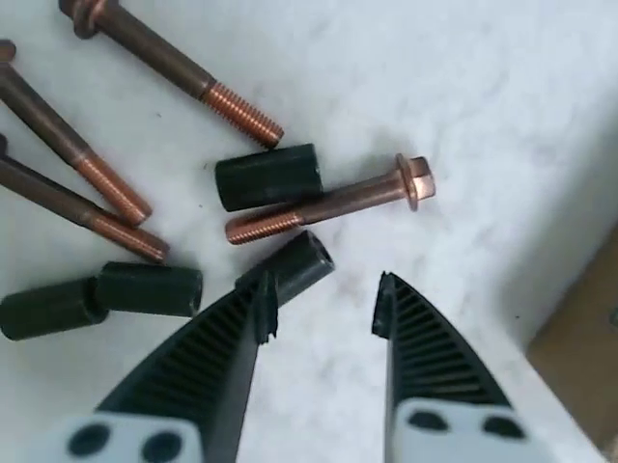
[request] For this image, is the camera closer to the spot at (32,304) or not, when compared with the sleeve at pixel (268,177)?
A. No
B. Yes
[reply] A.
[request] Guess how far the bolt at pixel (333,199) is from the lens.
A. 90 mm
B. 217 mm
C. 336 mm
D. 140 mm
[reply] D.
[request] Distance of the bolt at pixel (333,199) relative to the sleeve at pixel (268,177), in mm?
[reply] 22 mm
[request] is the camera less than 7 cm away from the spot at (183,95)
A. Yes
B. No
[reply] B.
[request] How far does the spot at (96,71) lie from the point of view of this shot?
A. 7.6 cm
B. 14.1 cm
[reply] B.
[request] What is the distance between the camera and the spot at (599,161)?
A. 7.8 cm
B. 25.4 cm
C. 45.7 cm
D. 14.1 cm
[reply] D.
